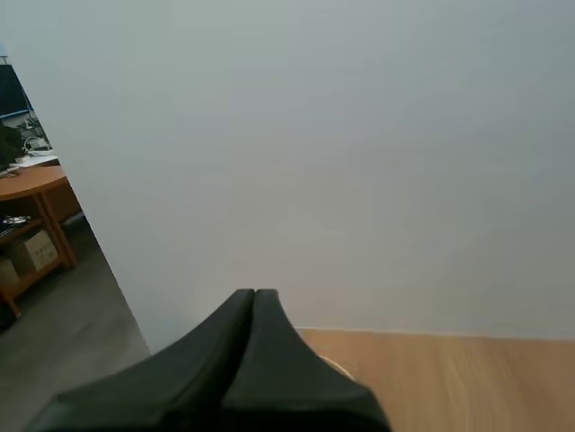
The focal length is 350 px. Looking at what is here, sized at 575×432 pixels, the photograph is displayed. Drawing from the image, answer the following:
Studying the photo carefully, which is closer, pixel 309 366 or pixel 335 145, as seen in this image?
pixel 309 366

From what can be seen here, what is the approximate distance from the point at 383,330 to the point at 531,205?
0.905 ft

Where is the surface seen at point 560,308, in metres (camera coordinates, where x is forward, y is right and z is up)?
(0.471, 0.363, -0.127)

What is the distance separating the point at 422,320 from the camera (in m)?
0.53

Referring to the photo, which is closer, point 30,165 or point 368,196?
point 368,196

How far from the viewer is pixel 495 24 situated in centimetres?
33.2

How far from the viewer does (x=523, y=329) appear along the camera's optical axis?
50.0 centimetres

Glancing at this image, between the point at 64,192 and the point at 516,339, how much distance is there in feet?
9.06

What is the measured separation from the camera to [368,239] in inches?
18.61

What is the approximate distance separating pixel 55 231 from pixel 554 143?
8.504 feet

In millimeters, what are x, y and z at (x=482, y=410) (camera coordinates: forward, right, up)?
(413, 226, -234)

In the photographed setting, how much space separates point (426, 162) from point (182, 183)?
316 mm

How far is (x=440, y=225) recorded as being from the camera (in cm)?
44.3

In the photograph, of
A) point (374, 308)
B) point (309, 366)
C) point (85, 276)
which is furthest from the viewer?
point (85, 276)

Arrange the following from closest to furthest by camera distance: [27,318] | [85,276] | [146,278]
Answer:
1. [146,278]
2. [27,318]
3. [85,276]

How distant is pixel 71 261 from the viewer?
2330mm

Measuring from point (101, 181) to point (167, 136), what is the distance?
0.463 ft

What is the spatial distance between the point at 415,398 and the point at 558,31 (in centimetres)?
43.0

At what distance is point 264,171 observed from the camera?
1.473ft

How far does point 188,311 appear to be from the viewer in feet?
2.02

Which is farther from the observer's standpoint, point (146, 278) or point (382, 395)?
point (146, 278)

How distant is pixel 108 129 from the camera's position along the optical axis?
1.510 feet

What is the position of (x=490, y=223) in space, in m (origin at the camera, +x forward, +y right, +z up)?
(0.429, 0.244, -0.010)
